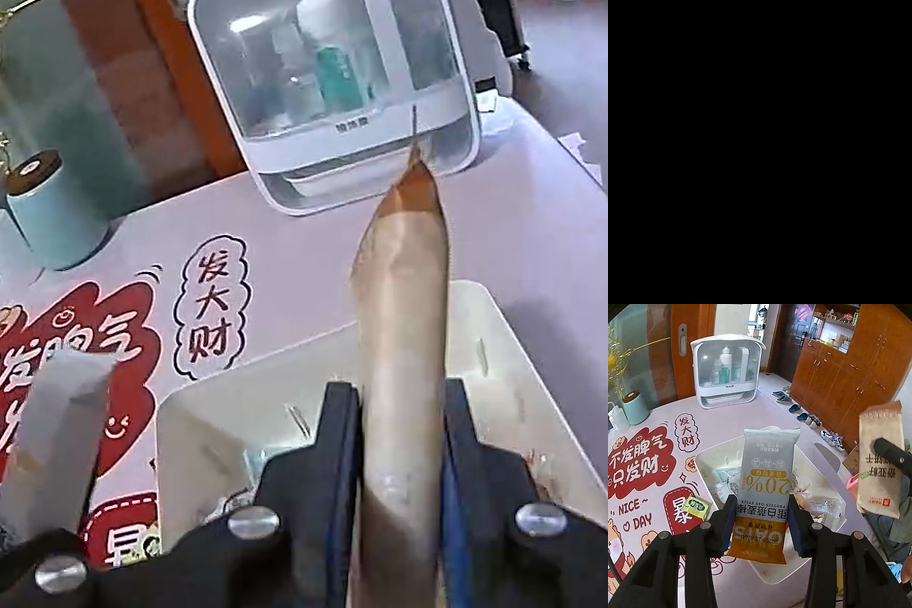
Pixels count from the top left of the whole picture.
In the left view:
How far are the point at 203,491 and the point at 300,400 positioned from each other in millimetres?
97

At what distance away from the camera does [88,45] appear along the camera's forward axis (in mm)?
757

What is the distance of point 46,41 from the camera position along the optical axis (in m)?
0.745

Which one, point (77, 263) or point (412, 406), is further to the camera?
point (77, 263)

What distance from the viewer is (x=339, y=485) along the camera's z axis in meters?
0.095

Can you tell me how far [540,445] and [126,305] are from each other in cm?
48.1

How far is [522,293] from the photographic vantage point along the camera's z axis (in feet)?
1.654

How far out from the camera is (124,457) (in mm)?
532

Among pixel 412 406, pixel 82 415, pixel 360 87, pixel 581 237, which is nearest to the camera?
pixel 412 406

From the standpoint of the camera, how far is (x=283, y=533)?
84 millimetres

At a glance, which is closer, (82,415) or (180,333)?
(82,415)

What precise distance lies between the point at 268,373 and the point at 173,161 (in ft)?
1.727

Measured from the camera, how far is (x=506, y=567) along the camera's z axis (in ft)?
0.253

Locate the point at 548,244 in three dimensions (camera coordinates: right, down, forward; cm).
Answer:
(21.8, -5.2, 53.2)

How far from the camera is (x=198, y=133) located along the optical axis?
0.830m

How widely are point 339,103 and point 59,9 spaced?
418 millimetres

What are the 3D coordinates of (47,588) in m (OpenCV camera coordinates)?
(-0.035, 0.038, 0.074)
